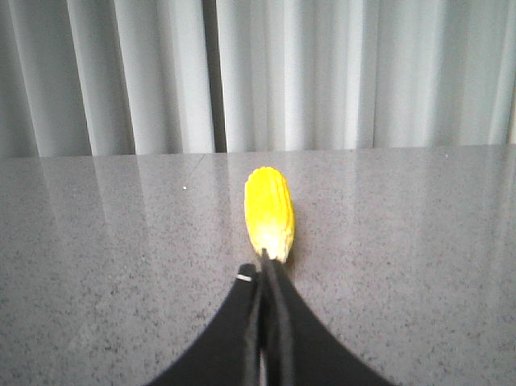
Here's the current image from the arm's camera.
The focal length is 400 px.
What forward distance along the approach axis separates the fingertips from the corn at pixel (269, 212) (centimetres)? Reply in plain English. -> Depth-wise, along the approach, the corn at pixel (269, 212) lies in front of the fingers by 23.1 cm.
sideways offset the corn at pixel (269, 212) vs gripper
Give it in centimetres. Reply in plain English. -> For the fingers to line up with the corn at pixel (269, 212), the hand should shift 0.8 cm right.
